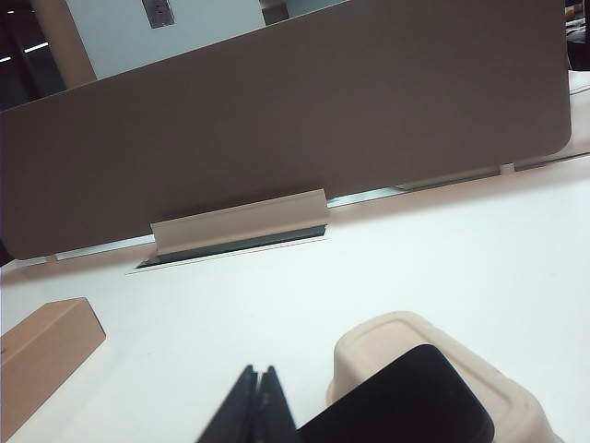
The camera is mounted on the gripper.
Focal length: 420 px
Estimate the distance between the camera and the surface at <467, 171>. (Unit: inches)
about 30.5 in
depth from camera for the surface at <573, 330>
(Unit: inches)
about 14.3 in
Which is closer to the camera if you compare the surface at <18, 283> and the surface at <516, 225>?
the surface at <516, 225>
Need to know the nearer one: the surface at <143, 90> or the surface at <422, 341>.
the surface at <422, 341>
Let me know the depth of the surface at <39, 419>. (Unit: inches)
about 17.3 in
